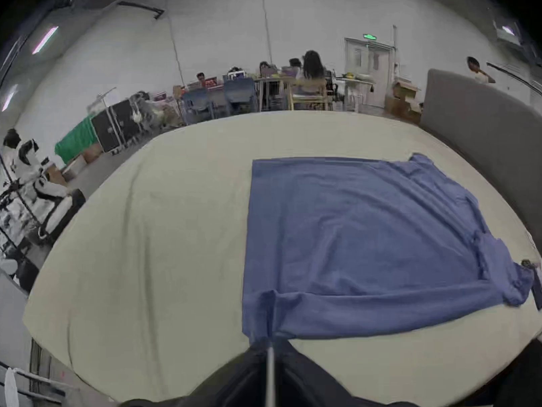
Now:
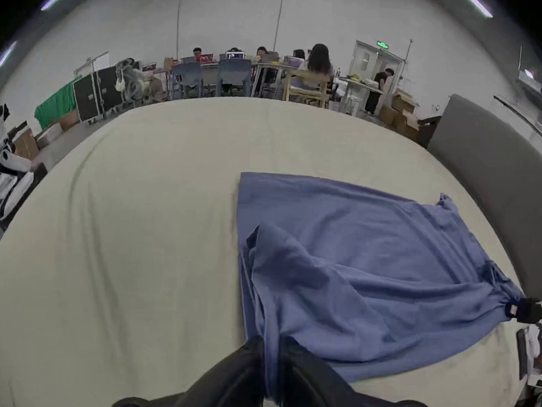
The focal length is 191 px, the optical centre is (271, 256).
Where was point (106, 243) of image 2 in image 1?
[173, 204]
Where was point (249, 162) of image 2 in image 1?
[260, 154]
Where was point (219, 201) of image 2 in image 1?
[243, 175]
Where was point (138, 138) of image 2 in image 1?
[176, 152]
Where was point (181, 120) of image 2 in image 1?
[206, 136]
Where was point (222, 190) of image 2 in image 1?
[245, 170]
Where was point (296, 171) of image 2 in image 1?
[292, 154]
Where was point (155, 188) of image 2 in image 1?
[201, 175]
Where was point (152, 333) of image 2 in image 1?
[207, 234]
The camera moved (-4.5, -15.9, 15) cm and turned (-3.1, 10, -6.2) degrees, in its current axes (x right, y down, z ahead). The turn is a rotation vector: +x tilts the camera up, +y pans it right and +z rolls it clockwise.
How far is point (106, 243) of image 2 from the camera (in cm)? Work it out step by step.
Same point in image 1: (173, 204)
Lens distortion: too large to triangulate
Depth ~ 21.8 cm
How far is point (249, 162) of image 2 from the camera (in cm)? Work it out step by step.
Same point in image 1: (260, 154)
Lens distortion: too large to triangulate
Depth ~ 36.5 cm
